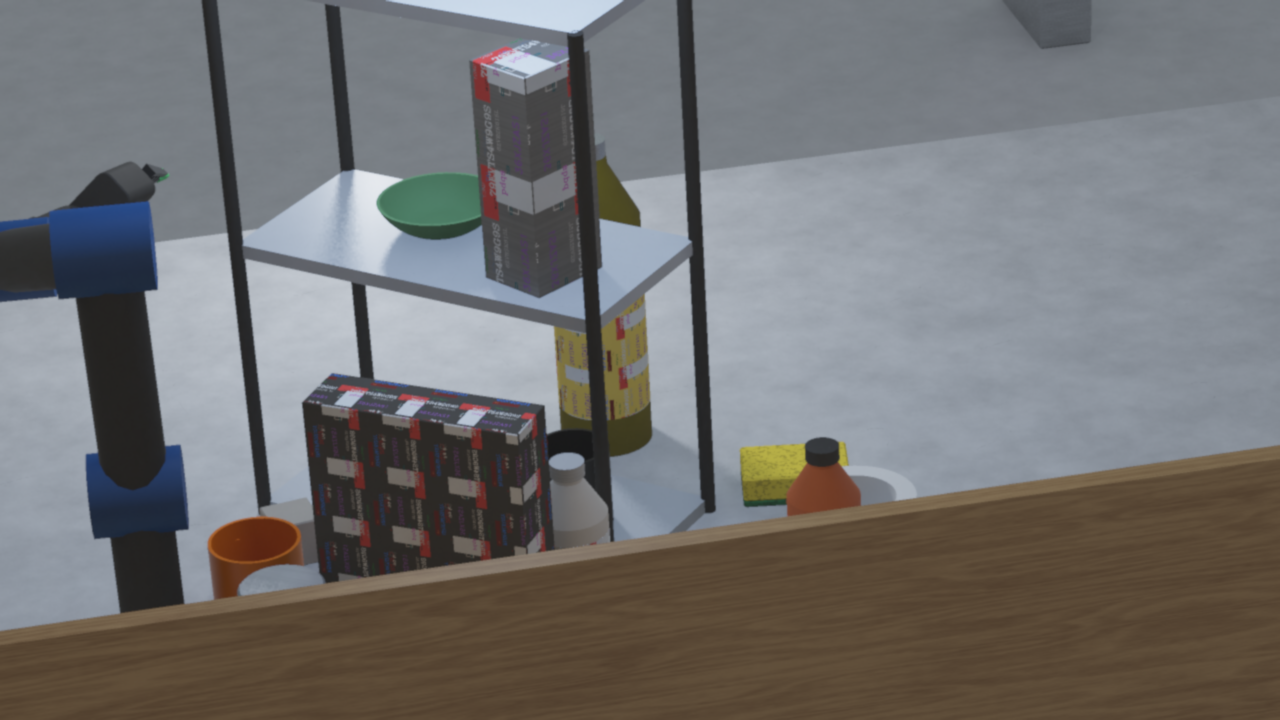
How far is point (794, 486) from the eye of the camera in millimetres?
3215

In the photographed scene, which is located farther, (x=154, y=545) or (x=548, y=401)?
(x=548, y=401)

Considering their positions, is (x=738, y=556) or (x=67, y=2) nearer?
(x=738, y=556)

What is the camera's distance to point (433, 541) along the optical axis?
10.125 feet

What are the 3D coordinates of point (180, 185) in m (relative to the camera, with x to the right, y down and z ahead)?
(-0.714, -0.271, 5.779)

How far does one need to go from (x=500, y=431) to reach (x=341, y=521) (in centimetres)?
18.9

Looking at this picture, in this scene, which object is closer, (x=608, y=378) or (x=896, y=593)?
(x=896, y=593)

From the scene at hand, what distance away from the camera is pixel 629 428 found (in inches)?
138.87

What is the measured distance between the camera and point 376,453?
3068 mm

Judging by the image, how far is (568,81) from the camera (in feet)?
10.371

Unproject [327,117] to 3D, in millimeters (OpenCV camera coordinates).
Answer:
(-503, -391, 5988)

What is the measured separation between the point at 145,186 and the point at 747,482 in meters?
0.624

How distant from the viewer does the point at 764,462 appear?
3447 millimetres

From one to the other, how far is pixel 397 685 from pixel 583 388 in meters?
0.846

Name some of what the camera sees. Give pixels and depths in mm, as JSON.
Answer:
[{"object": "bowl", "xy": [433, 205], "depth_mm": 3382}]

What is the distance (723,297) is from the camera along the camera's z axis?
3826 millimetres

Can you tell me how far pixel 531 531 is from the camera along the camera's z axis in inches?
120.41

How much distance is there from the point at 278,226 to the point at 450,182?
0.161 meters
